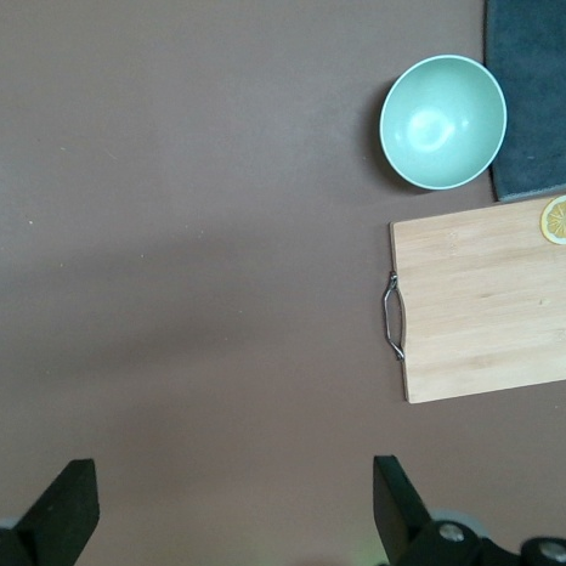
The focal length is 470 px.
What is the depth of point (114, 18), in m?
0.51
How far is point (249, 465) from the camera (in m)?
0.64
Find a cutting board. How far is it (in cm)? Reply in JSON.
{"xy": [498, 298], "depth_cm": 57.7}
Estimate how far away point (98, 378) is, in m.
0.60
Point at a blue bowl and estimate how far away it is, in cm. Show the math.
Position in the image: (443, 115)
Edge pixels: (443, 55), (443, 188)
Apparent span = 188 - 55 = 133 px
Real span ≈ 13.5 cm
Distance = focal length * real span / apparent span = 470 * 13.5 / 133 = 47.7 cm
